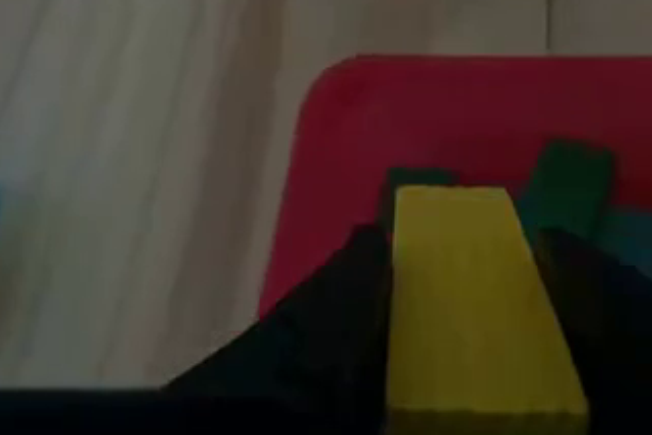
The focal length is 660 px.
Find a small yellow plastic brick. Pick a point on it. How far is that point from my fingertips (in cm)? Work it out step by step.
Where the fingertips would meet: pixel (472, 265), depth ~ 11.0 cm
Small yellow plastic brick: pixel (485, 431), depth ~ 7.0 cm
Forward = object depth - fingertip depth = 7.0 - 11.0 = -4.0 cm
Right of the fingertips ~ -0.2 cm
Down from the fingertips ~ 1.1 cm
Straight-line distance = sqrt(forward**2 + right**2 + down**2) = sqrt((-4.0)**2 + (-0.2)**2 + 1.1**2) = 4.2 cm
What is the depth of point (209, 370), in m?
0.062
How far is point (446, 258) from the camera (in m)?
0.105
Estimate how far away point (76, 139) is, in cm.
30.6
